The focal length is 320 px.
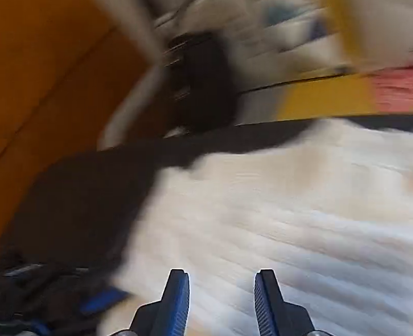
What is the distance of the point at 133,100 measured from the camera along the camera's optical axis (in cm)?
88.6

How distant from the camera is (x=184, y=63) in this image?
76.3 cm

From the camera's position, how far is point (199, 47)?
712 millimetres

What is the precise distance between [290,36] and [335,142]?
47.5 cm

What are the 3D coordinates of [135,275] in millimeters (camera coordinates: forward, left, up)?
(302, 73, -108)

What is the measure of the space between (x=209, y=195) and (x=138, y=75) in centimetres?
131.0

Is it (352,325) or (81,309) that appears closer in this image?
(352,325)

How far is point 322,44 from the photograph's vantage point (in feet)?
2.08

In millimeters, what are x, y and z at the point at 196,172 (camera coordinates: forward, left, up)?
(342, 10, -5)

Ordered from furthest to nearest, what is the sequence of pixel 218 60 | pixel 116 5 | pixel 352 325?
pixel 116 5 → pixel 218 60 → pixel 352 325

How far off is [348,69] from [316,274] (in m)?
0.60

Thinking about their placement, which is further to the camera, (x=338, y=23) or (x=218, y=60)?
(x=218, y=60)

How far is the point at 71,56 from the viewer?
48.82 inches

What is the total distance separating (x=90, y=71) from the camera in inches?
51.58

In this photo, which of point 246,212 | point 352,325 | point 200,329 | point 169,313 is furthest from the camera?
point 246,212

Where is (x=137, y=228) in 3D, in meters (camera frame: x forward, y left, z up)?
(0.365, 0.082, -0.070)

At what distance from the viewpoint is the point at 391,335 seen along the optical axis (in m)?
0.14

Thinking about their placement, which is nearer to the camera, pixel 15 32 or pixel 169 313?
pixel 169 313

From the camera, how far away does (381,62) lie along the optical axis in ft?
1.82

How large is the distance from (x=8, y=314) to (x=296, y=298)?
0.25 metres

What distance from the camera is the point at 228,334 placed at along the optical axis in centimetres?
20.4

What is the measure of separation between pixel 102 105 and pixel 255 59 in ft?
2.77

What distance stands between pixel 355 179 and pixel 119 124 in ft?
2.37
